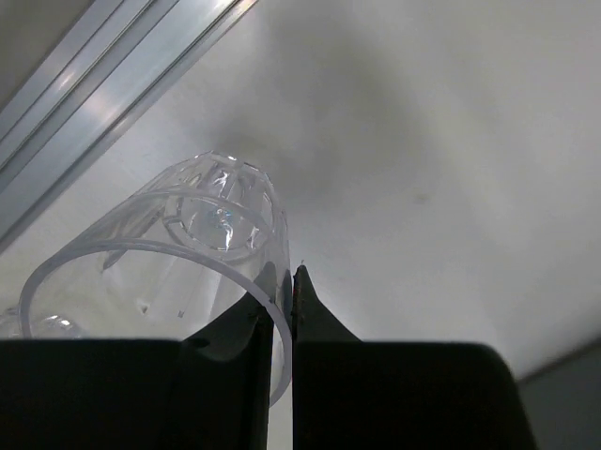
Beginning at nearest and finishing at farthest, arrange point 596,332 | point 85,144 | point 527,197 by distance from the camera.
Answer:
point 85,144
point 527,197
point 596,332

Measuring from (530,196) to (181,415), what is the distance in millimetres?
287

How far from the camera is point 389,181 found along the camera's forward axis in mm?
249

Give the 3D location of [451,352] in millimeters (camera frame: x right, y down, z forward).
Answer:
(14, 11, 33)

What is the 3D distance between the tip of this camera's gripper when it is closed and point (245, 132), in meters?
0.115

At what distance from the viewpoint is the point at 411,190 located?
253 millimetres

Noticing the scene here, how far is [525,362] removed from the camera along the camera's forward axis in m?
0.335

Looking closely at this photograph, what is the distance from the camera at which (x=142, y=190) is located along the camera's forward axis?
23.5 centimetres

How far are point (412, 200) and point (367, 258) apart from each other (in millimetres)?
54

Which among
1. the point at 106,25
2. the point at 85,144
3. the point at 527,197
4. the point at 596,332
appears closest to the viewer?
the point at 106,25

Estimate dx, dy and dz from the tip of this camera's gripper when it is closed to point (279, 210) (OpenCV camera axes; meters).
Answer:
(-0.008, -0.029, 0.101)

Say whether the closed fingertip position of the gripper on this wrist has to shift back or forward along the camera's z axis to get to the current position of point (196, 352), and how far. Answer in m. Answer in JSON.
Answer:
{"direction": "back", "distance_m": 0.108}

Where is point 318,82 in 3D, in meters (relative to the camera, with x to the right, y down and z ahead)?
(0.011, -0.087, 0.219)

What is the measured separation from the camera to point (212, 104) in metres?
0.221

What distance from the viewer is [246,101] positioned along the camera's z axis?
0.222 meters

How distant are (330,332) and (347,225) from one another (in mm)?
186

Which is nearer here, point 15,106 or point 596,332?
point 15,106

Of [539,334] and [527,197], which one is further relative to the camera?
[539,334]

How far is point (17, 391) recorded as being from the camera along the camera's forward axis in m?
0.031

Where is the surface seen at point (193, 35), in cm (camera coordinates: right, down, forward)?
(-5.9, -10.8, 20.4)

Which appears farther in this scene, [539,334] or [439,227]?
[539,334]

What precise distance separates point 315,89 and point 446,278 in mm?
177

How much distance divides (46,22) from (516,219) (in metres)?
0.322

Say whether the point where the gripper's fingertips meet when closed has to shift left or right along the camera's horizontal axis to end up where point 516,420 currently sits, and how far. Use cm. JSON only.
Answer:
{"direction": "right", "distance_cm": 2.4}

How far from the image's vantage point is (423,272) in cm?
28.5

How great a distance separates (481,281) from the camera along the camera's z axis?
0.960 ft

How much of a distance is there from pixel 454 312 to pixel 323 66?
0.725 ft
